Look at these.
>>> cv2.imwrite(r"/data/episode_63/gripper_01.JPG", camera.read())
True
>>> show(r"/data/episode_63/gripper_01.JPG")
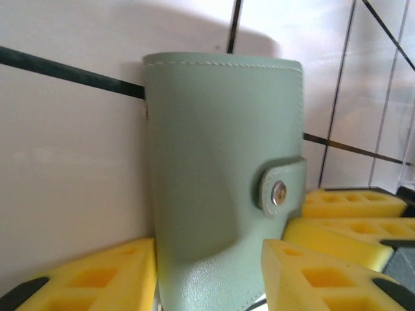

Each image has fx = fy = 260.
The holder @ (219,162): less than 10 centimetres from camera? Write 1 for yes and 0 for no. 1
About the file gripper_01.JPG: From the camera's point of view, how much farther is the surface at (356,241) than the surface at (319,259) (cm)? Around 2.5 centimetres
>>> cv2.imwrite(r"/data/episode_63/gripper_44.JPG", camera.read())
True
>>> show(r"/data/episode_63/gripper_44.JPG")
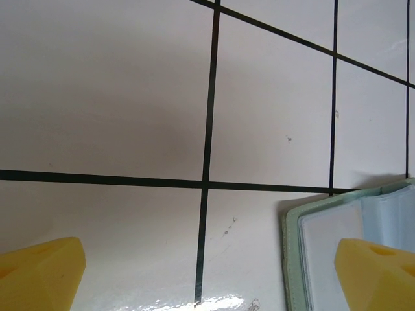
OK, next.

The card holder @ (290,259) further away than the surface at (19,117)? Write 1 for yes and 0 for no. 1
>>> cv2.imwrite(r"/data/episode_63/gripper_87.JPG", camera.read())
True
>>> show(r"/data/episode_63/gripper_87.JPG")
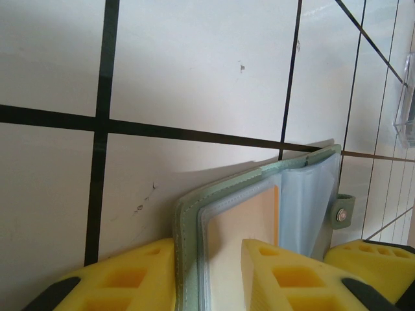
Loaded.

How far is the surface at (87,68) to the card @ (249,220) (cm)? Around 8.7 centimetres
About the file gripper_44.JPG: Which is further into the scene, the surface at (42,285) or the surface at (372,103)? The surface at (372,103)
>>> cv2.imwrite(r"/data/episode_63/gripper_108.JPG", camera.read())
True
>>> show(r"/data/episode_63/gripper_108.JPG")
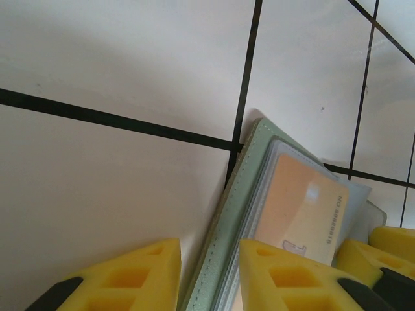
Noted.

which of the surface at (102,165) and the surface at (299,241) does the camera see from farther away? The surface at (299,241)
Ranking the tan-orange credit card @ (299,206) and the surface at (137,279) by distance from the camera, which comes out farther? The tan-orange credit card @ (299,206)
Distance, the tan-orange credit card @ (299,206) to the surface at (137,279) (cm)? Around 7.9 centimetres
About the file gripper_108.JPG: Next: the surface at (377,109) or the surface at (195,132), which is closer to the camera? The surface at (195,132)
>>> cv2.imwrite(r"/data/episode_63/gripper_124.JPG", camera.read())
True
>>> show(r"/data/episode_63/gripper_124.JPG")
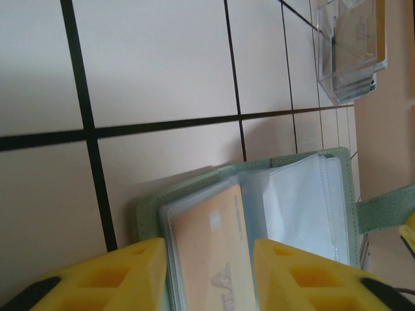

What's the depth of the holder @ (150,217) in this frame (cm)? Around 10.0 centimetres
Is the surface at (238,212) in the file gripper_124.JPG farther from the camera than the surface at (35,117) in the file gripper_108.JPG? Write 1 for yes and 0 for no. 1
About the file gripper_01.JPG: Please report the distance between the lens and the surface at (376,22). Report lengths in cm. Around 19.1 centimetres
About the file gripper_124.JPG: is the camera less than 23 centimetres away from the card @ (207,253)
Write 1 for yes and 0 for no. 1
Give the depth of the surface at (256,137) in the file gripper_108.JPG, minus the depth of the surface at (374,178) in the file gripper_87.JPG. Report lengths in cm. -18.5 centimetres
